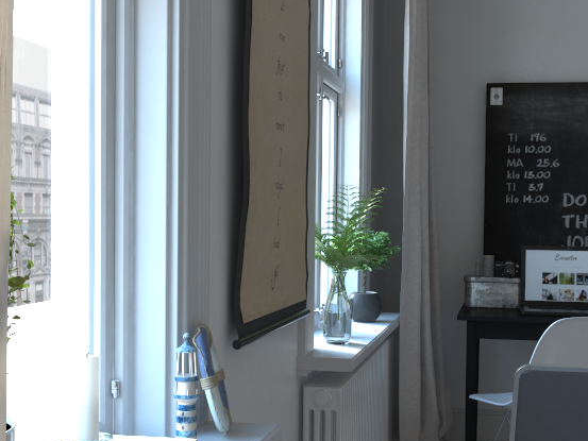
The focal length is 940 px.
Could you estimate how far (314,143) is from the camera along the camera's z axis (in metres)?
3.15

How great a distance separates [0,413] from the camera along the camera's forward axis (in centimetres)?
87

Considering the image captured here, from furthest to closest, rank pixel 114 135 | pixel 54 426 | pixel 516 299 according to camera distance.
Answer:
1. pixel 516 299
2. pixel 114 135
3. pixel 54 426

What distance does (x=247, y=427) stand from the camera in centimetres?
200

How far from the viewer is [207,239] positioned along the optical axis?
2042 millimetres

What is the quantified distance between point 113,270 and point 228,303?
0.47m

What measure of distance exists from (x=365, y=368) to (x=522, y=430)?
963 mm

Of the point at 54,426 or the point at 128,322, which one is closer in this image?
the point at 54,426

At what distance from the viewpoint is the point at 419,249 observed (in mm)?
4269

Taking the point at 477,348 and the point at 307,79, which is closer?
the point at 307,79

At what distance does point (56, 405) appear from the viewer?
1.69 metres

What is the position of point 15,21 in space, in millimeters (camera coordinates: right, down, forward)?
(-446, -319, 1550)

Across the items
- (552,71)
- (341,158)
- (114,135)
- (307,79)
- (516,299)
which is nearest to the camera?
(114,135)

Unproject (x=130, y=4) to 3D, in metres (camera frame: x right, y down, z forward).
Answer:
(-0.32, -0.42, 1.87)

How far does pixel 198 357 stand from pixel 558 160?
11.2 ft

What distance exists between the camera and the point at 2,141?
33.7 inches

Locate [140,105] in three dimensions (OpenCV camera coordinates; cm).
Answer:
(-30, -23, 189)

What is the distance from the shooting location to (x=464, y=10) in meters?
5.00

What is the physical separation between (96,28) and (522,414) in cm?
159

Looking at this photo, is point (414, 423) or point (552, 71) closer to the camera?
point (414, 423)

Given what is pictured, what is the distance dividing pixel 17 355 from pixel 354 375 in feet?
6.12

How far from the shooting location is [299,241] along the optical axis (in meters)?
2.87

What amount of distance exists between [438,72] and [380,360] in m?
1.82
